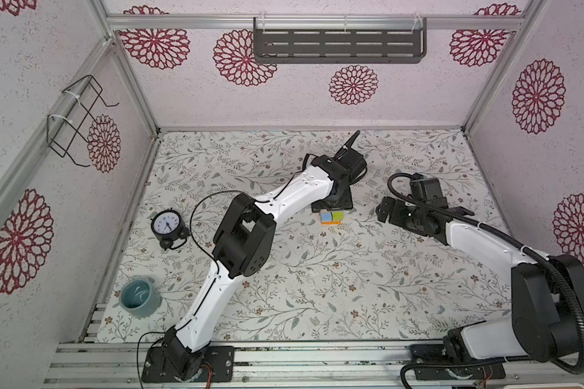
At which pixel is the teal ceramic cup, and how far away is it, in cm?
(138, 295), 84.1 cm
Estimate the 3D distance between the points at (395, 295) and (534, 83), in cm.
71.5
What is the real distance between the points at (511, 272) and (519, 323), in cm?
7.6
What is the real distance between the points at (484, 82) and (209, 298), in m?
1.083
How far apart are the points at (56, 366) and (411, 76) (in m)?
1.265
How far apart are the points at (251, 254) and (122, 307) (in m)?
0.426
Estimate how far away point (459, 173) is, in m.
1.111
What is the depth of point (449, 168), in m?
1.129
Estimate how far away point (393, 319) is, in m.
0.819
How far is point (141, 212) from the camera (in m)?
1.017
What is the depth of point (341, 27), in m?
0.957
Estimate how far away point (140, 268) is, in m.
0.900
